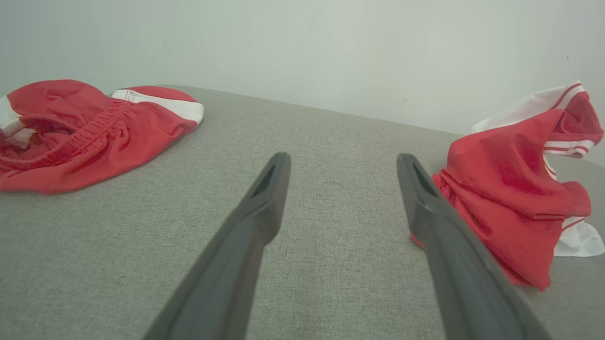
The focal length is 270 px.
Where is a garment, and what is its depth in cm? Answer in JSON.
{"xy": [496, 182], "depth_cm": 28.2}
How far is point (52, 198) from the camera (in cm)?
22.3
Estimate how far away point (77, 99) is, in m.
0.322
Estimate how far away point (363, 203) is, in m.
0.287
